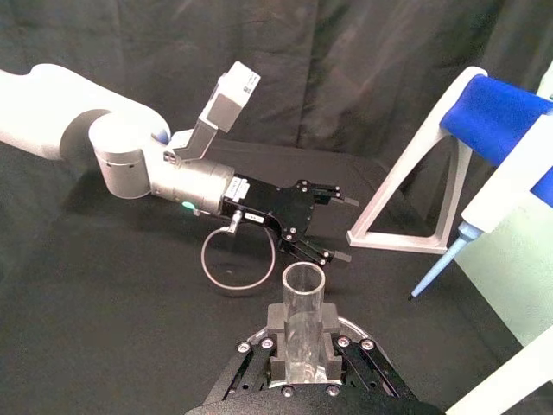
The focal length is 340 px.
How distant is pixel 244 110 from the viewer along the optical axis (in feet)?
2.495

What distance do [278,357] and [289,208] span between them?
245 millimetres

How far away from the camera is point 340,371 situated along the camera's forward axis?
13.8cm

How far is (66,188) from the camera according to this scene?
81.9 cm

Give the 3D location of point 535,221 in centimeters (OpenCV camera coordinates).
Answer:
(54.7, 2.8, 71.1)

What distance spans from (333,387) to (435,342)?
36.2 centimetres

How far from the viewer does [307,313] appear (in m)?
0.139

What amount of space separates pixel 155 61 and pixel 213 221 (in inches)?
15.80

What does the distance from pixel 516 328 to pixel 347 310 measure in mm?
566

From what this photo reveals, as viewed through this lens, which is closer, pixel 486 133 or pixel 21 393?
pixel 21 393

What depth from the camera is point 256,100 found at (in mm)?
749

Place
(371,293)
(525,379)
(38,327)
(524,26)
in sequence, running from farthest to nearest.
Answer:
(524,26) > (371,293) > (38,327) > (525,379)

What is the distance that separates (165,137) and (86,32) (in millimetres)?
446

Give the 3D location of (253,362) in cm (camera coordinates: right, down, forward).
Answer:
(-0.9, 5.9, 13.0)

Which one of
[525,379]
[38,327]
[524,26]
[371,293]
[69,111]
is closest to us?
[525,379]

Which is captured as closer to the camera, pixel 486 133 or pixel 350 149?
pixel 486 133

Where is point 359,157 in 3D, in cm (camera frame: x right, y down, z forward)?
(20.5, -12.3, 83.1)

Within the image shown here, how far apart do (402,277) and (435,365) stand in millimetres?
137

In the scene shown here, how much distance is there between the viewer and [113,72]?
710mm

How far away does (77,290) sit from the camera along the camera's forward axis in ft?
1.222

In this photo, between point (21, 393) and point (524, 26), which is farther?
point (524, 26)

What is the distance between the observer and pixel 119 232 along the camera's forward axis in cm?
46.3

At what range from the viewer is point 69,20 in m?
0.657
